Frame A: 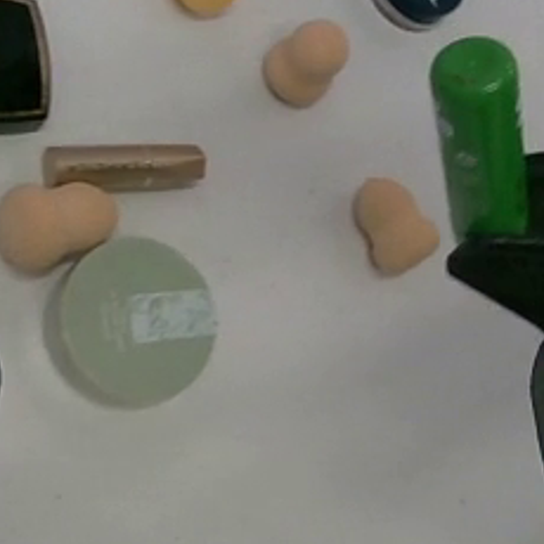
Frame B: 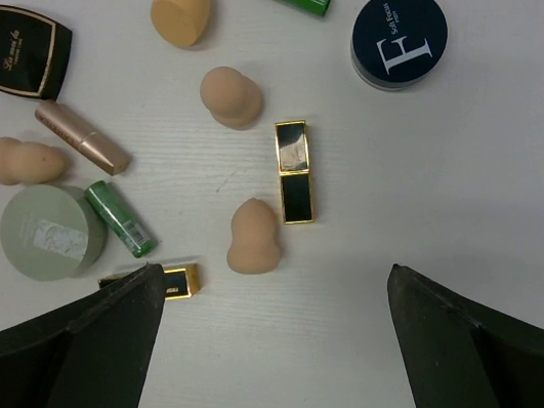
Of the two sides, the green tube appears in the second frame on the left.
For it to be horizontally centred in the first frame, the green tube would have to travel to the left.
